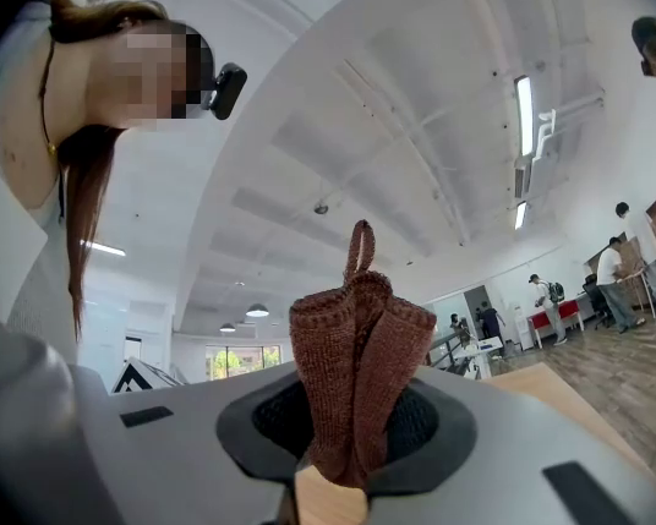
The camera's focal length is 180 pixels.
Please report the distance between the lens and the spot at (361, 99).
About 1761 mm from the camera.
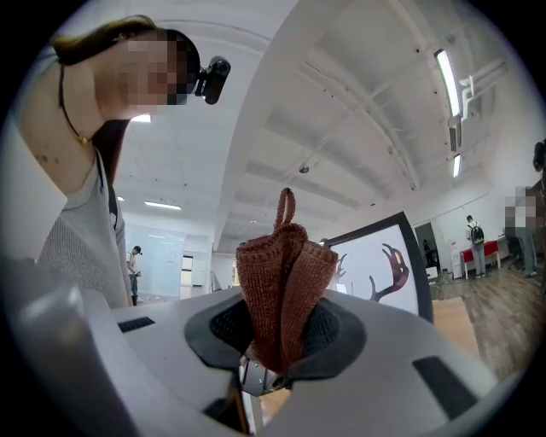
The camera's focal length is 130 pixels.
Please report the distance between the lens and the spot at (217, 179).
About 3835 mm from the camera.
